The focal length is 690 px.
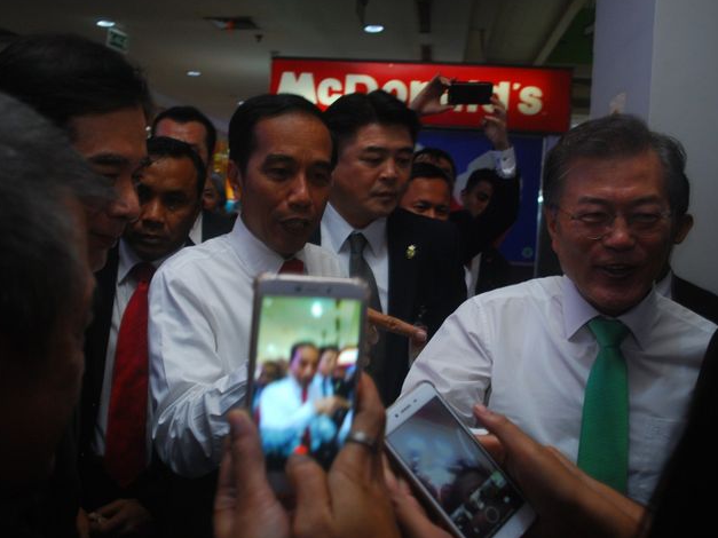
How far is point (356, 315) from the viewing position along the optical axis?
0.84 m

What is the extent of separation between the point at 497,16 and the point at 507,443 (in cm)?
653

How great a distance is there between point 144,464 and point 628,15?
2.18 m

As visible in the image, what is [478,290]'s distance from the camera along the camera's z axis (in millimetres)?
3555

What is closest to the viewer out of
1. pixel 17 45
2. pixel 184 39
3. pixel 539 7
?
pixel 17 45

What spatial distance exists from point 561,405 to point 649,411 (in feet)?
0.60

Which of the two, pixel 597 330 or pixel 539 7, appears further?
pixel 539 7

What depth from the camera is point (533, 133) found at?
4.35m

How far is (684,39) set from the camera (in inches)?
86.2

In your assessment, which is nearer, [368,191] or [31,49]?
[31,49]

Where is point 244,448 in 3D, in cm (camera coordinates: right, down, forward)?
(-13, 20, 76)

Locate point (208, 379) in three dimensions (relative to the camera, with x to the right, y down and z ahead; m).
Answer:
(-0.31, 0.23, 1.41)

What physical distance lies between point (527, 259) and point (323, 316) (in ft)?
12.7

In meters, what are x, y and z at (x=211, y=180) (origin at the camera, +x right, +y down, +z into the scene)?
(-0.76, -0.46, 3.59)

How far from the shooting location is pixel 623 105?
245 centimetres

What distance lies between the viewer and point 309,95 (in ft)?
14.0

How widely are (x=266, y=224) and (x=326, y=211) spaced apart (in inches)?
25.6

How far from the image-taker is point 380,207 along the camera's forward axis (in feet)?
7.68

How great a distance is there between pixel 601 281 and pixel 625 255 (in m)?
0.08

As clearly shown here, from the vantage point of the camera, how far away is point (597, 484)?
1159 millimetres

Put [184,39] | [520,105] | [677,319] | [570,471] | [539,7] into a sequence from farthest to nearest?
1. [184,39]
2. [539,7]
3. [520,105]
4. [677,319]
5. [570,471]

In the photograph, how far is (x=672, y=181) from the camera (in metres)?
1.51

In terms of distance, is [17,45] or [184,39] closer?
[17,45]
